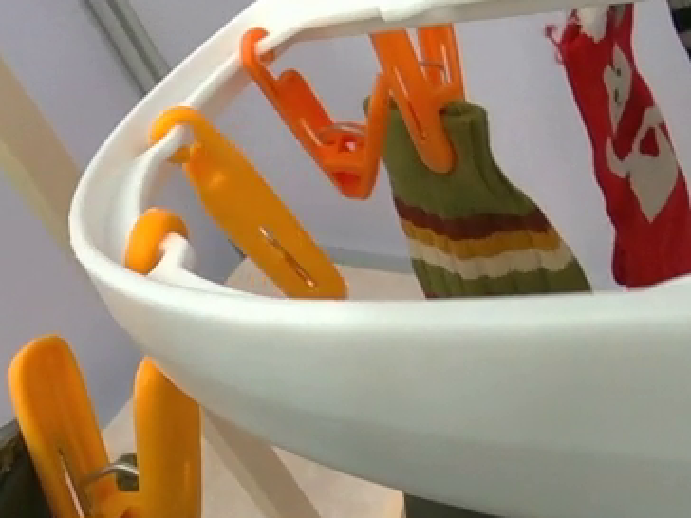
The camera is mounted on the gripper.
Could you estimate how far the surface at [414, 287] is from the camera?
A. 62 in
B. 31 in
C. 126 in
B
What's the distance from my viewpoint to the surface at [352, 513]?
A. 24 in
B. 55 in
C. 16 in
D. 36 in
A
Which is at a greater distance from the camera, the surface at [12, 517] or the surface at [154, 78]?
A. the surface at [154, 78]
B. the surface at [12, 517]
A
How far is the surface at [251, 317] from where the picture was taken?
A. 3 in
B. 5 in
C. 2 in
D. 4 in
D
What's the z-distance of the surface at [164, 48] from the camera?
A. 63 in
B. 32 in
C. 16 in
B
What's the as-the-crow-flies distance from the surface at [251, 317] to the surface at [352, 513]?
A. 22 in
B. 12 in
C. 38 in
A
